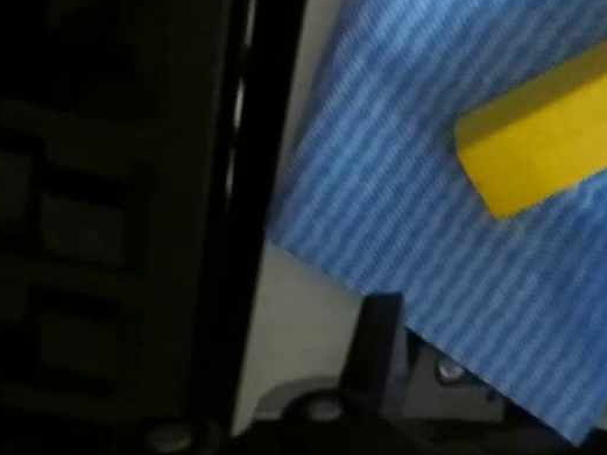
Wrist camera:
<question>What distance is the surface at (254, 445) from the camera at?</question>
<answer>around 12.0cm</answer>
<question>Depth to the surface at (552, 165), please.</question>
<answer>around 24.7cm</answer>
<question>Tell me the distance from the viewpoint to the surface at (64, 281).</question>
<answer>around 29.4cm</answer>
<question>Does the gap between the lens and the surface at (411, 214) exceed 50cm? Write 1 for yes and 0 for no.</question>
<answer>0</answer>
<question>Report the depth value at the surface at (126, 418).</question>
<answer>around 31.8cm</answer>
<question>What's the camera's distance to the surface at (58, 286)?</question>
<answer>around 29.6cm</answer>
